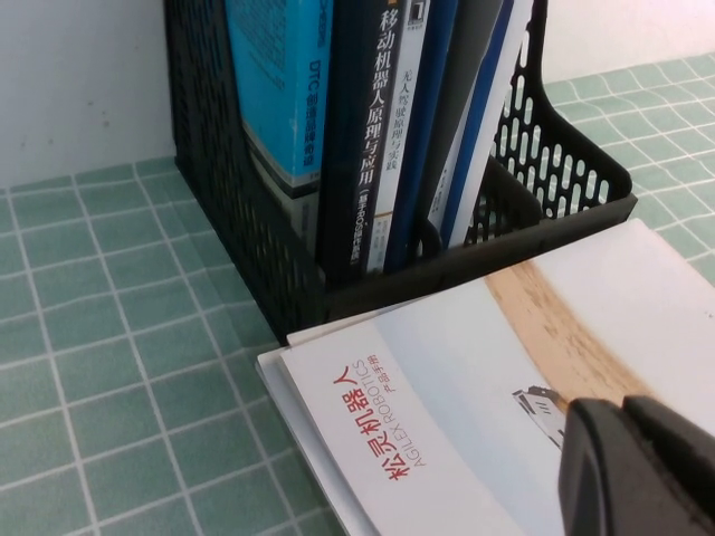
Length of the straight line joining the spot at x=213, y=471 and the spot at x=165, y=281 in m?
0.154 m.
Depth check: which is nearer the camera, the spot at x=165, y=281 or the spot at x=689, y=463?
The spot at x=689, y=463.
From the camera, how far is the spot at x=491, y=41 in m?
0.333 m.
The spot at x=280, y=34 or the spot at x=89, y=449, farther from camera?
The spot at x=89, y=449.
